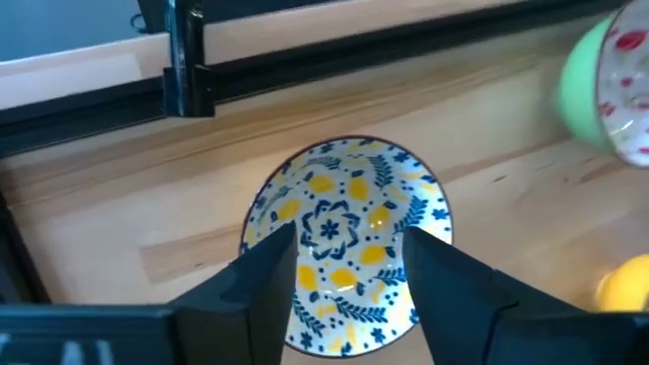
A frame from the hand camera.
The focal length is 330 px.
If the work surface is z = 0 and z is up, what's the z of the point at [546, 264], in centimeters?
approximately 0.0 cm

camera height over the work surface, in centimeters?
approximately 21.2 cm

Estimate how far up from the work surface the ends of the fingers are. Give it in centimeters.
approximately 11.2 cm

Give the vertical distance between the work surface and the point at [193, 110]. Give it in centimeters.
approximately 2.8 cm

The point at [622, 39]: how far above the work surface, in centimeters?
approximately 2.5 cm

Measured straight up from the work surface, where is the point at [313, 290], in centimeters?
approximately 2.1 cm

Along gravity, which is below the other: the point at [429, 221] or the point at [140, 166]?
the point at [140, 166]

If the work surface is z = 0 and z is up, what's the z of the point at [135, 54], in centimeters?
approximately 1.6 cm

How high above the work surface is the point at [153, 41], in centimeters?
approximately 1.6 cm

